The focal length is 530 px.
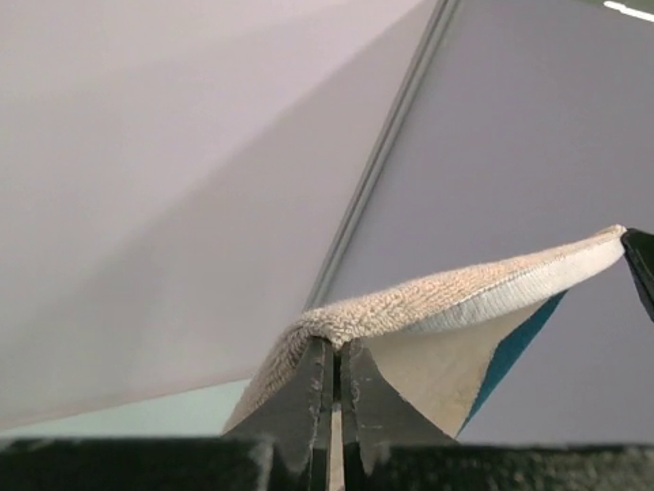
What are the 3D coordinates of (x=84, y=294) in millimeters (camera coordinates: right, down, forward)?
(-371, 76, 818)

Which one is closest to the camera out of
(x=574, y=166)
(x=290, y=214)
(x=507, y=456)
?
(x=507, y=456)

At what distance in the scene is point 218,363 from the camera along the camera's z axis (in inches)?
43.80

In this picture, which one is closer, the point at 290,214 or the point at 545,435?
the point at 545,435

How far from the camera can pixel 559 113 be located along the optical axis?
2.949 ft

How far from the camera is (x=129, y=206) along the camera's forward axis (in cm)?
79.4

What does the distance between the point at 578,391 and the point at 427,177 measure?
491mm

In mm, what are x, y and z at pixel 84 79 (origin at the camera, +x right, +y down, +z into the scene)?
(-296, -203, 669)

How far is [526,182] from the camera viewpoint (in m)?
0.932

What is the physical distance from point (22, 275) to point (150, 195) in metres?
0.207

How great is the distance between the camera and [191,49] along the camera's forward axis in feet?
2.423

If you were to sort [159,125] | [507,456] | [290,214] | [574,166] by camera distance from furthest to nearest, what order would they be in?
[290,214], [574,166], [159,125], [507,456]

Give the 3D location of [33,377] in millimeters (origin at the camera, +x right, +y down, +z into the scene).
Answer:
(-461, 208, 828)

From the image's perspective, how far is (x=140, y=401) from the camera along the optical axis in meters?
1.000

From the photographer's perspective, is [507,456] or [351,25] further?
[351,25]

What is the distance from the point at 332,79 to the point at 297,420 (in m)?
0.909

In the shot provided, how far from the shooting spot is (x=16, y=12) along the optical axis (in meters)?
0.591

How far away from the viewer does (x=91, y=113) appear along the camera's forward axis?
0.694 metres

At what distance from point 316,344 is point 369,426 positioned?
0.050m

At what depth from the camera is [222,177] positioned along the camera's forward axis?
2.893ft

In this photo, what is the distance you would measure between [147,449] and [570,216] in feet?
3.110

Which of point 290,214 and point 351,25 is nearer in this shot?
point 351,25

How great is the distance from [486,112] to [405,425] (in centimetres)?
99.5
